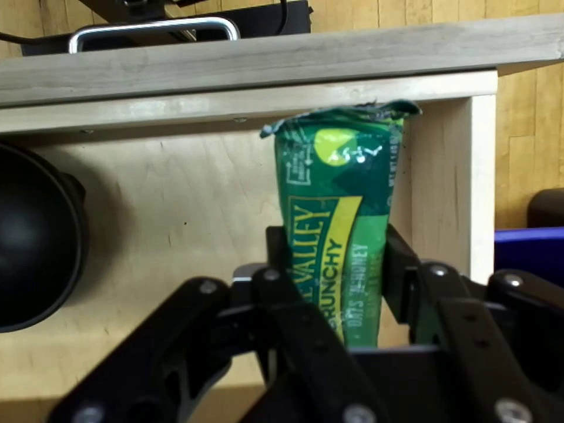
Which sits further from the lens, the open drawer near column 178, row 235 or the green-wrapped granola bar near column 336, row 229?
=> It would be the open drawer.
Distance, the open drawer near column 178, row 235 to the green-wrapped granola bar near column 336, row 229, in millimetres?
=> 200 mm or so.
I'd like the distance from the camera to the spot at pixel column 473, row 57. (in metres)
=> Roughly 0.203 m.
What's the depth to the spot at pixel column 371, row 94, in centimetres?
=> Approximately 21.7 cm.
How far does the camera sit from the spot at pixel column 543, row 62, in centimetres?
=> Looks like 21.3 cm.
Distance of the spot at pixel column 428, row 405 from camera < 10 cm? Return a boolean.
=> True
